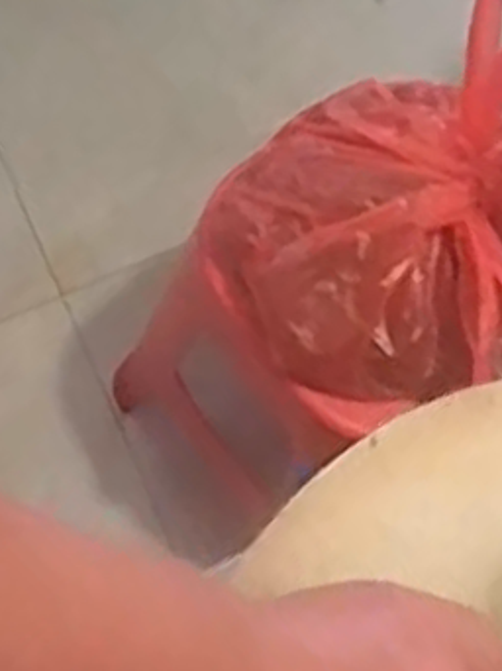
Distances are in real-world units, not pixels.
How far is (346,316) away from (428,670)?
476 millimetres

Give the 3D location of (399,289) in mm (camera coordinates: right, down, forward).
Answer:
(112, -37, 885)

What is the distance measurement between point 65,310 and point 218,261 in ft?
1.83

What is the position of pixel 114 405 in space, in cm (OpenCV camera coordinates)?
(-16.7, 8.2, 142.2)

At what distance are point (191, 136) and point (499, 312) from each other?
0.78 metres

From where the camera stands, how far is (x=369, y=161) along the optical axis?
36.52 inches

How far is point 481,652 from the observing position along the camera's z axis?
1.428ft

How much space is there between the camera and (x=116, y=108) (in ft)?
5.11

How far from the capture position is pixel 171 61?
1.59 metres

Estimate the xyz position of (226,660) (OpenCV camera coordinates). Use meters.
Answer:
(-0.009, 0.110, 0.418)

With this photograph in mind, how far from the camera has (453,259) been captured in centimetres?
88.8

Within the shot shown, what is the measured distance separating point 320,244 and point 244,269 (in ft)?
0.20

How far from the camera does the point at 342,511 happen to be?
514mm

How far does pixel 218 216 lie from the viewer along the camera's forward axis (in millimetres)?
937

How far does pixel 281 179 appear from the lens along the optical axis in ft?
3.03

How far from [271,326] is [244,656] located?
18.75 inches

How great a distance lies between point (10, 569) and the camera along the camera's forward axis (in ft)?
1.28
